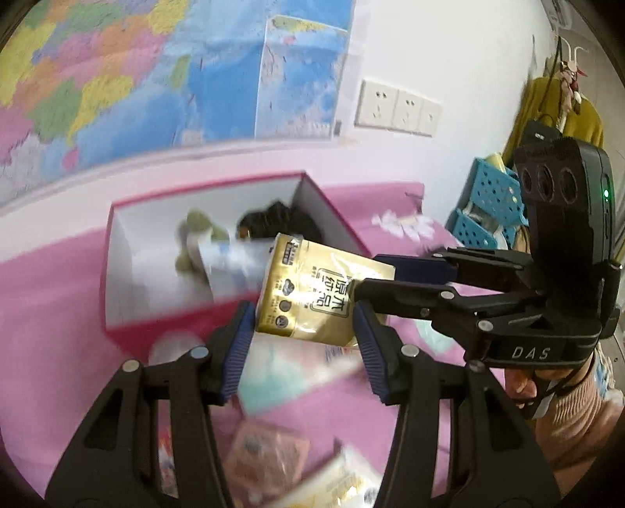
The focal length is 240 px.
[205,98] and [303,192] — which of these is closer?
[205,98]

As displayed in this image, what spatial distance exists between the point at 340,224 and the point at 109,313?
0.899ft

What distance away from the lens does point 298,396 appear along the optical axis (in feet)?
0.573

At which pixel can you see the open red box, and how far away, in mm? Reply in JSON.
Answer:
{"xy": [156, 332], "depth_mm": 170}

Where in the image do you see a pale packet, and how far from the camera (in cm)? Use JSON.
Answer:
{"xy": [234, 262], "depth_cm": 24.0}

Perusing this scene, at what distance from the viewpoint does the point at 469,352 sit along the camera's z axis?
7.2 cm

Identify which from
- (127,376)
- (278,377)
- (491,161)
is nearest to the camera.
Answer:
(127,376)

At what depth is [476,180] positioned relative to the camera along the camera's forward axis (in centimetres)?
66.7

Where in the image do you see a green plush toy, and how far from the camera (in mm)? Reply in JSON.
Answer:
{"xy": [199, 231], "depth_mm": 270}

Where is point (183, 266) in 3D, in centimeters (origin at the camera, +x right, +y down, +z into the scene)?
(-15.8, 2.7, 28.7)

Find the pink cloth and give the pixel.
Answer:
(59, 313)

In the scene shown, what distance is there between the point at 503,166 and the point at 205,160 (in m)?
0.881

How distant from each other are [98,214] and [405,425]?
0.403 meters

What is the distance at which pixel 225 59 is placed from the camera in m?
0.221

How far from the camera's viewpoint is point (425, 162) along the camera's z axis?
528 millimetres

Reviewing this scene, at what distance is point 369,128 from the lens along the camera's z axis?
1.287 feet

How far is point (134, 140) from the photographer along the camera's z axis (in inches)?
9.09

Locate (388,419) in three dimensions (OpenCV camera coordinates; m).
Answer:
(0.092, 0.188, 0.198)

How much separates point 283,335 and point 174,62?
1.015 ft

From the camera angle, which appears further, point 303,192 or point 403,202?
point 403,202

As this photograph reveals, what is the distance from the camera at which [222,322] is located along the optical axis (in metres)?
0.202
